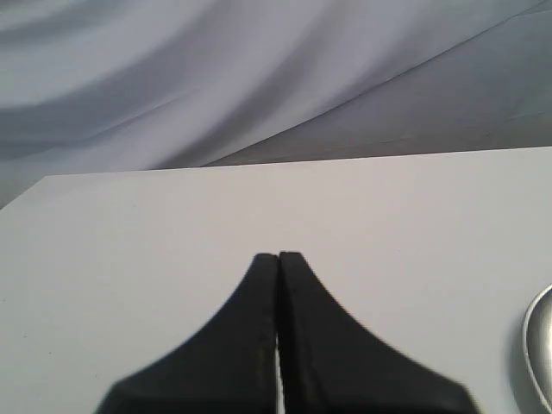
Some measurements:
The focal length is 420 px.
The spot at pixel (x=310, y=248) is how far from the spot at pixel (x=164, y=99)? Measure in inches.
That's roughly 27.8 inches.
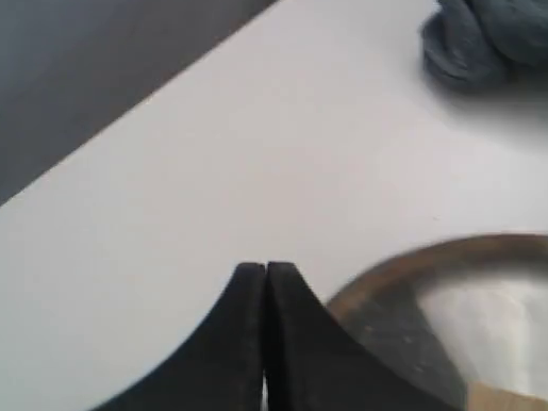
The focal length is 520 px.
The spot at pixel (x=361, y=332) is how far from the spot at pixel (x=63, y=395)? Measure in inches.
That's roughly 8.0 inches.
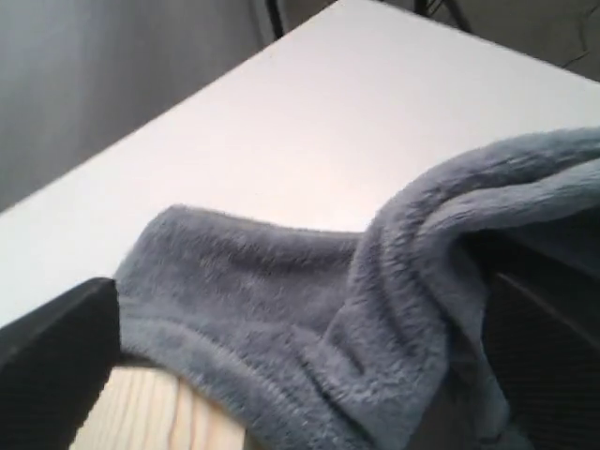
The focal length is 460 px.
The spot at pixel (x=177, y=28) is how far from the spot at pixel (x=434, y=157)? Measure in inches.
That's roughly 27.8 inches.
